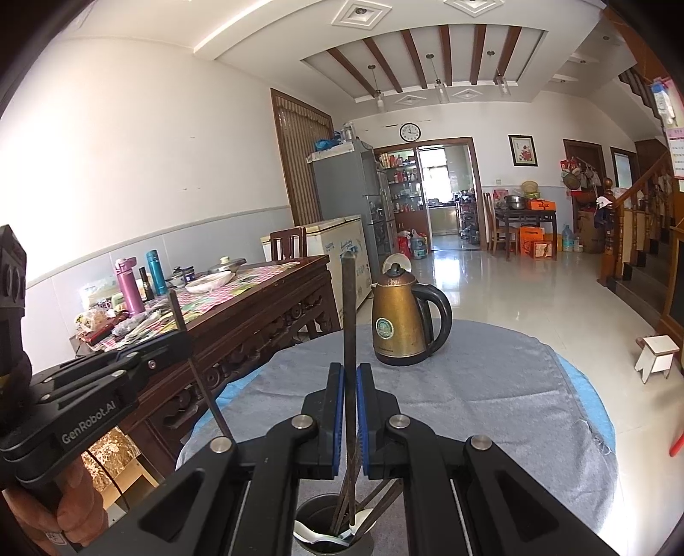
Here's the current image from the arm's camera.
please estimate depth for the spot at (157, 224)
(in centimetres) Roughly 126.0 cm.
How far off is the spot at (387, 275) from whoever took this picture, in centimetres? Roughly 61.3 cm.
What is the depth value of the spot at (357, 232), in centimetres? I'd say 262.8 cm.
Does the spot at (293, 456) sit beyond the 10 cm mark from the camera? No
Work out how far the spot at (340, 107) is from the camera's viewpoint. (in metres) 3.373 m from the camera.
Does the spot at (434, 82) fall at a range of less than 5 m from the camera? Yes
